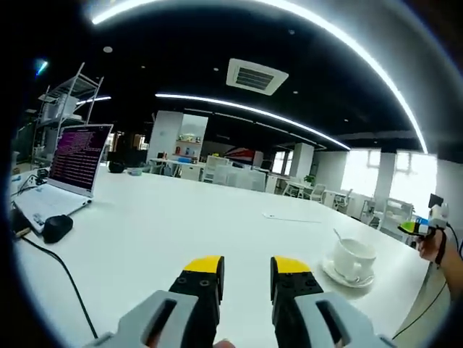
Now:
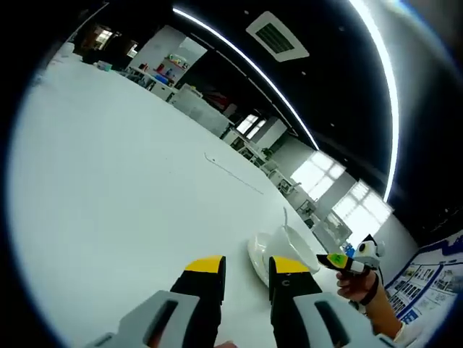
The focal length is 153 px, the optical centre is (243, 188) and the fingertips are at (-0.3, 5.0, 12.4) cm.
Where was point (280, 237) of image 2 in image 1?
[339, 249]
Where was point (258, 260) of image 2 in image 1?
[332, 272]
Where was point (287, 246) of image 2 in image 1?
[347, 254]
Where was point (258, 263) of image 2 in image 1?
[334, 274]
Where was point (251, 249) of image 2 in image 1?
[324, 266]
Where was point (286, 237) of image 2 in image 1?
[343, 247]
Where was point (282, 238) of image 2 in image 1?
[340, 249]
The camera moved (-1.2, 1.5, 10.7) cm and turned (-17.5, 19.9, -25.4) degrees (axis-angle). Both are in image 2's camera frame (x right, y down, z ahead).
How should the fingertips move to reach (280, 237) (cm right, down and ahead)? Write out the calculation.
Same point in image 1: (339, 249)
Lens distortion: too large to triangulate
Estimated depth ≈ 20.0 cm
Right of the camera ≈ 5.1 cm
Down from the camera ≈ 6.8 cm
From the fingertips = (right, down, depth) - fingertips = (5.1, 6.8, 20.0) - (-0.3, 5.0, 12.4) = (5.4, 1.8, 7.6) cm
Is that point where the fingertips would close? no
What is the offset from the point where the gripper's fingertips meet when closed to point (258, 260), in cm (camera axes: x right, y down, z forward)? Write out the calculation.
Same point in image 1: (332, 272)
Lens distortion: too large to triangulate
Estimated depth ≈ 21.2 cm
Right of the camera ≈ 2.3 cm
Down from the camera ≈ 10.9 cm
From the fingertips = (right, down, depth) - fingertips = (2.3, 10.9, 21.2) - (-0.3, 5.0, 12.4) = (2.6, 5.9, 8.8) cm
Is that point where the fingertips would close? no
